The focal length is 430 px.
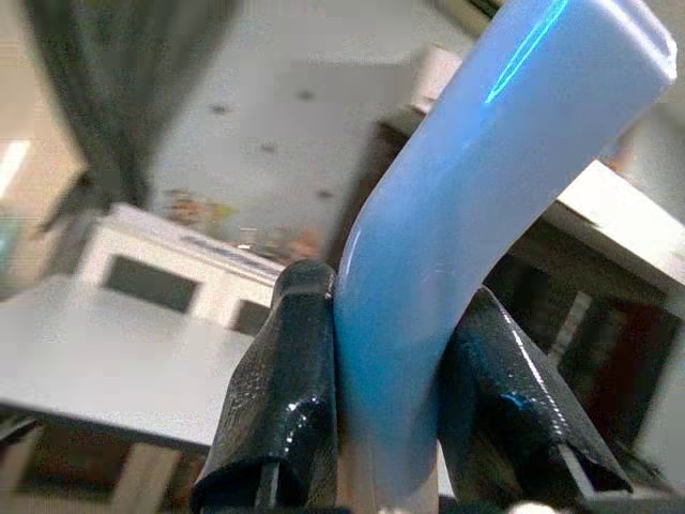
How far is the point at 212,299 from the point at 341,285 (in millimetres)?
1017

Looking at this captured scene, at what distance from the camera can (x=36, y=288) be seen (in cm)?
82.0

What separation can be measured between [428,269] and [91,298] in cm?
93.9

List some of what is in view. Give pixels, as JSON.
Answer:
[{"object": "pale blue dustpan handle", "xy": [451, 246]}]

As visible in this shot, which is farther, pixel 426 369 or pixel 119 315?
pixel 119 315

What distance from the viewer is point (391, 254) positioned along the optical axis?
2.54 inches

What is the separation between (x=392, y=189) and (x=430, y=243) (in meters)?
0.011

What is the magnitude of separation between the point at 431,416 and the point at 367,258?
0.101 feet

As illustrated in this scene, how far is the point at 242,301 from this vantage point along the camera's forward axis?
3.440 ft

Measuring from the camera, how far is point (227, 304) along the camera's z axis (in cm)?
104.1

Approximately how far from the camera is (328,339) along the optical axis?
0.065m

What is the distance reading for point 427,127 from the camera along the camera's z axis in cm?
6.7

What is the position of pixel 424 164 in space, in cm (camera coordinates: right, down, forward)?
(1.2, -1.3, 6.5)

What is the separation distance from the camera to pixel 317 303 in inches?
2.81

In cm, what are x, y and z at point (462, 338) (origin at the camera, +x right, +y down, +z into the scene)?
(1.8, 1.3, 6.3)

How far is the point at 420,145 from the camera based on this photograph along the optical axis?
2.62 inches
